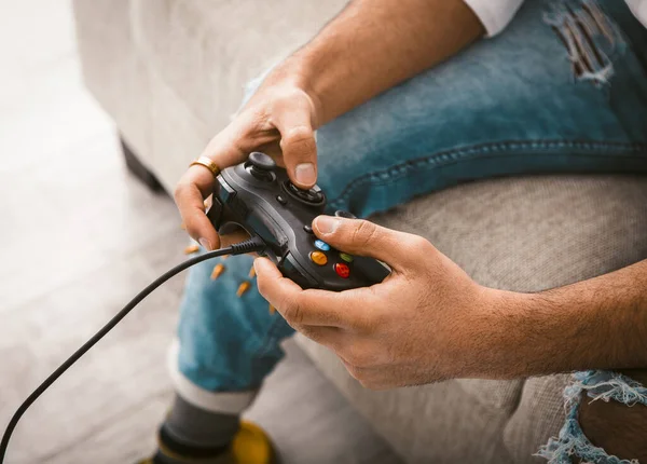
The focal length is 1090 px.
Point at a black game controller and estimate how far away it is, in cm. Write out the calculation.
Position in the image: (287, 226)
Edges: (220, 174), (367, 286)
Size in pixels = √((367 - 220)² + (286 - 174)²) = 185 px
True size ≈ 13.3 cm
Distance = focal length · true size / size in pixels = 1090 · 13.3 / 185 = 78.4 cm
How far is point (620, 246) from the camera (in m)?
0.895
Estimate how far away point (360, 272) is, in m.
0.761
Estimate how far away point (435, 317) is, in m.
0.747
